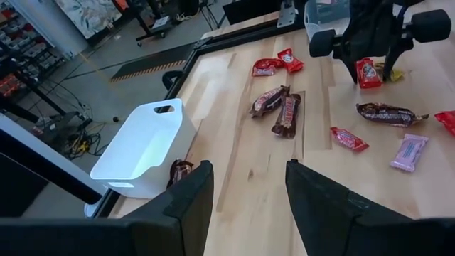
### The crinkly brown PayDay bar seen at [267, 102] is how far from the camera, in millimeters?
454 mm

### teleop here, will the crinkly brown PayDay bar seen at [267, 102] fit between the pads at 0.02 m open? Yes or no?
No

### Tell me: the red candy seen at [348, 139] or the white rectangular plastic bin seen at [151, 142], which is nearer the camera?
The red candy

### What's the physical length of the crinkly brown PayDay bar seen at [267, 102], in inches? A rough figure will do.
3 in

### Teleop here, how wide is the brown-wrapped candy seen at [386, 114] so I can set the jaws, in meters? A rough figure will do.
0.03 m

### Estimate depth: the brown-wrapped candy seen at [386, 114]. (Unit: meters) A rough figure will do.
0.34 m

